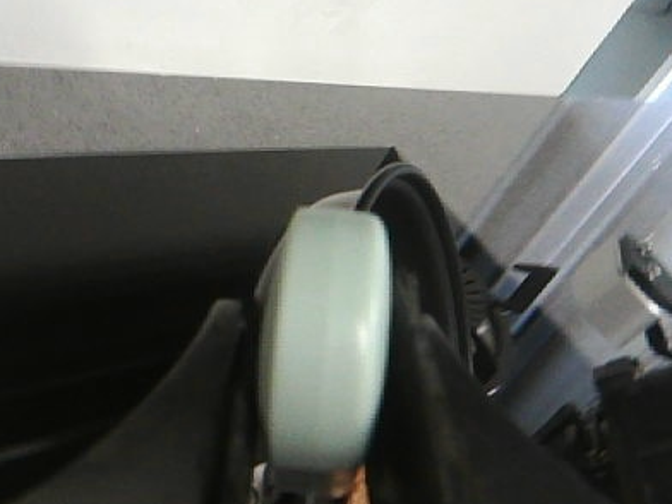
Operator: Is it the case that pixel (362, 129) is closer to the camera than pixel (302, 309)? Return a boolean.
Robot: False
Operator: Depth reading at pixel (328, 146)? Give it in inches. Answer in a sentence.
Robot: Pixel (328, 146) appears at a camera distance of 29.2 inches.
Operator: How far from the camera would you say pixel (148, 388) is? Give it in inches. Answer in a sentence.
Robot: Along the camera's viewing axis, pixel (148, 388) is 17.3 inches out.
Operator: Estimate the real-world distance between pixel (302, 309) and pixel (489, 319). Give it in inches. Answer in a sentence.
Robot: As the crow flies, pixel (302, 309) to pixel (489, 319) is 20.6 inches.
